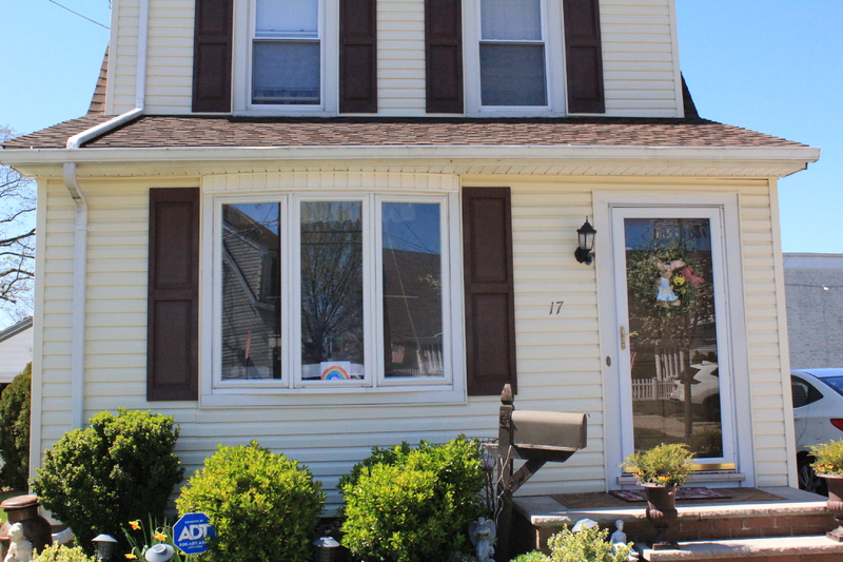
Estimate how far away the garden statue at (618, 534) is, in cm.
434.4
